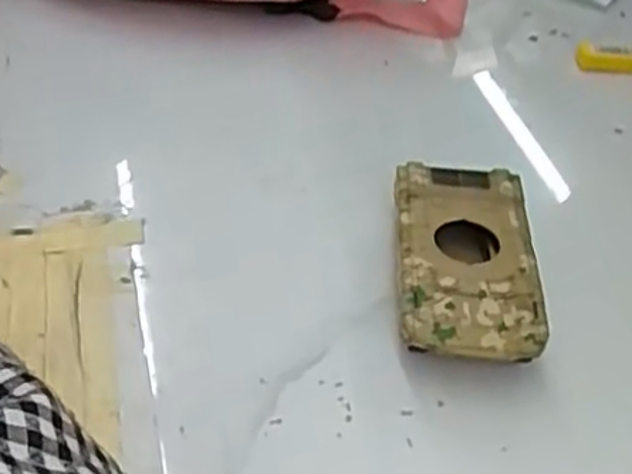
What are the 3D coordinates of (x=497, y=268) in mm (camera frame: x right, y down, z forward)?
(66, 12, 331)

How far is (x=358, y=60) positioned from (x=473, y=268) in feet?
0.621

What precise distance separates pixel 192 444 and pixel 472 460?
0.092m

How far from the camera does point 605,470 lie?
0.978 feet

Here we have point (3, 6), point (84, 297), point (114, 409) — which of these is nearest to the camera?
point (114, 409)

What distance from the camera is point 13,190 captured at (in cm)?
38.3

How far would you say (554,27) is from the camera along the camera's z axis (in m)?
0.516

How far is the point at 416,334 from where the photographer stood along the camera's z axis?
1.019 ft

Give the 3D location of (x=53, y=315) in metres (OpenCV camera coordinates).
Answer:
(-0.099, 0.030, 0.325)

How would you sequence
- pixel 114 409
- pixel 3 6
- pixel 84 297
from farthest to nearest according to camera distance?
pixel 3 6
pixel 84 297
pixel 114 409

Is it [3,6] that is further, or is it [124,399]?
[3,6]

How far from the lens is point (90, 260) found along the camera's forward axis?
35.1 centimetres

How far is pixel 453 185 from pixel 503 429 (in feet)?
0.339

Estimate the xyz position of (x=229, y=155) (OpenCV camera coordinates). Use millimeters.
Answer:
(-46, -43, 464)

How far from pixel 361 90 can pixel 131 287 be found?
184 millimetres

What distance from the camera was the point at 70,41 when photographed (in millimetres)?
491

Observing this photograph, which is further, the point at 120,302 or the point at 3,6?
the point at 3,6

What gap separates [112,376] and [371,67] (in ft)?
0.794

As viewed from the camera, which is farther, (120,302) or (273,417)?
(120,302)

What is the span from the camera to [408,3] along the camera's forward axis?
507mm

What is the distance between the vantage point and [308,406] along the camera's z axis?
0.308 metres

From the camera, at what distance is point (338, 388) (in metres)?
0.315
